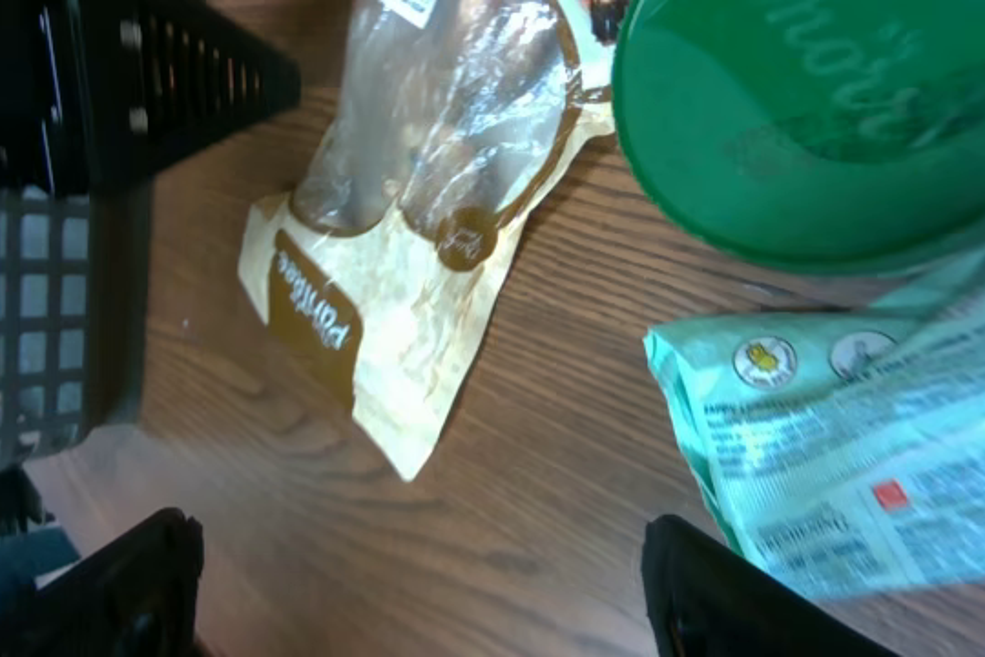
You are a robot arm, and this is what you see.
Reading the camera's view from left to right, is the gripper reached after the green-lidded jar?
No.
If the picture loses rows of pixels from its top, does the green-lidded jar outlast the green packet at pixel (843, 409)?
No.
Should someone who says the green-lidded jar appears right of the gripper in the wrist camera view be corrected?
No.
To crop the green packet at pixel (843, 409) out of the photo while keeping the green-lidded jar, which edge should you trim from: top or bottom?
Bottom.
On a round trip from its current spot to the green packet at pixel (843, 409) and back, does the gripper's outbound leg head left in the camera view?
No.
